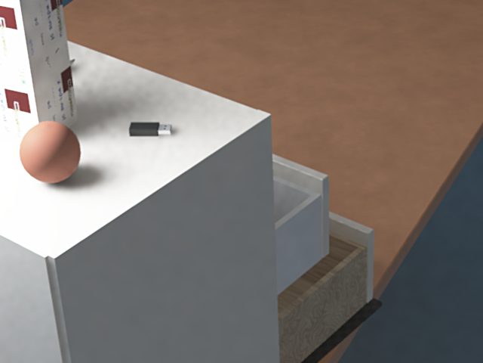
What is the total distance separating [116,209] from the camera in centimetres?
106.0

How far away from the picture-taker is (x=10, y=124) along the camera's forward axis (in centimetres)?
115.2

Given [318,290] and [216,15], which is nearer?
[318,290]

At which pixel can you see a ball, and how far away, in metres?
(50,152), 1.067 metres

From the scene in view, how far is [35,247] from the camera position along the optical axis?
101.8cm

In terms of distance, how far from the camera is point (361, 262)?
151.2 cm

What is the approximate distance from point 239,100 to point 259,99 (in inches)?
1.35

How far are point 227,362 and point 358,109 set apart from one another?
0.838 m

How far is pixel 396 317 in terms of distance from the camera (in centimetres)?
255.5

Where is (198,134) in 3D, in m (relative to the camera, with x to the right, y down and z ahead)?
(-0.042, -0.046, 1.165)

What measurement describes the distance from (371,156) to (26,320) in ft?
3.037

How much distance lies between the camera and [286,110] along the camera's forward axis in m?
2.031

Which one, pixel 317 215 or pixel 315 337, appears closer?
pixel 317 215

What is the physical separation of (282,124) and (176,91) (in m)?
0.764

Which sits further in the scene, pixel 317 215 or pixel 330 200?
pixel 330 200

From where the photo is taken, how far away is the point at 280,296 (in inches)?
61.99

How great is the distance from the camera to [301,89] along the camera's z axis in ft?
6.862

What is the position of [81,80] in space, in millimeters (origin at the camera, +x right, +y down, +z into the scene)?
(-171, -108, 1271)
